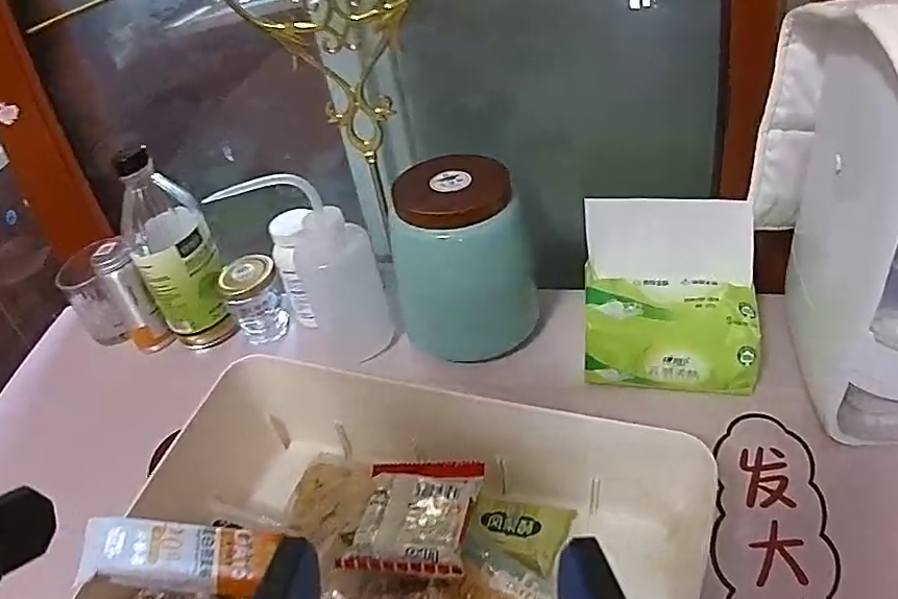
Q1. Turn this photo 90° to the right: does the green tissue pack end up above or below the teal canister?
A1. Below

Q2. From the camera's view, to catch the teal canister before it topples sideways into the green tissue pack, put the support on its left or right side?
A2. Right

